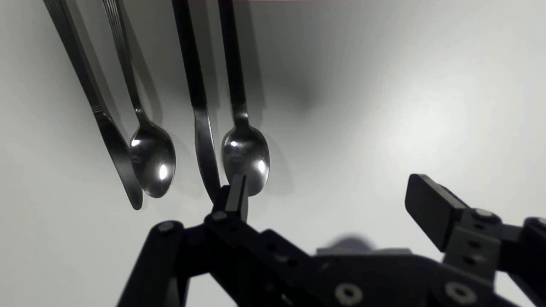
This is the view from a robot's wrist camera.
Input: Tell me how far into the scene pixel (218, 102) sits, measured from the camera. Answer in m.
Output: 0.245
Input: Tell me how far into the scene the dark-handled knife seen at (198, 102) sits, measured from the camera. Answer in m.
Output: 0.243
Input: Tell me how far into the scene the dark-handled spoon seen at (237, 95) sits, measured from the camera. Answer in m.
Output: 0.238
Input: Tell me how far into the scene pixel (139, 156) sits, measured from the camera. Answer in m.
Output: 0.250
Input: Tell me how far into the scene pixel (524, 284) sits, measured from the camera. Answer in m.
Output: 0.107
